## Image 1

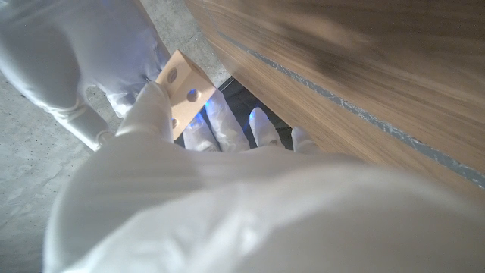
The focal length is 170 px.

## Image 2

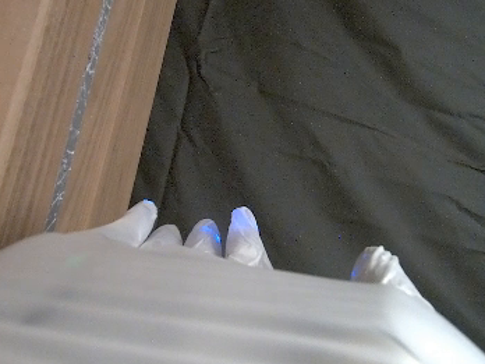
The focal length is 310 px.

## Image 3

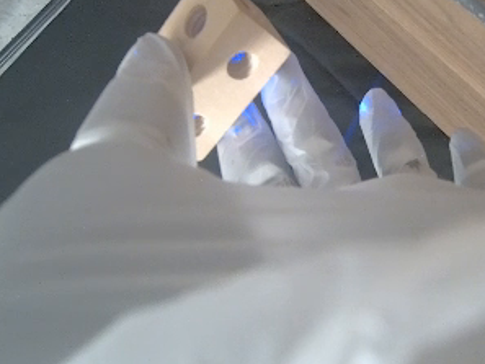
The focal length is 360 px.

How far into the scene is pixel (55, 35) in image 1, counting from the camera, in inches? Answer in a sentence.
Pixel (55, 35) in image 1 has a depth from the camera of 5.1 inches.
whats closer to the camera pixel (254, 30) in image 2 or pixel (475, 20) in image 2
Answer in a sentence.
Pixel (254, 30) in image 2 and pixel (475, 20) in image 2 differ in depth, and the closer of them is pixel (254, 30) in image 2.
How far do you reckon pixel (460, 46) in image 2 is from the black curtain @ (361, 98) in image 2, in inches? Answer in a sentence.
The distance from pixel (460, 46) in image 2 to the black curtain @ (361, 98) in image 2 is 10.6 inches.
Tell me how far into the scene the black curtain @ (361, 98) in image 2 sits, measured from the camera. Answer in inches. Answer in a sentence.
The distance from the camera to the black curtain @ (361, 98) in image 2 is 24.9 inches.
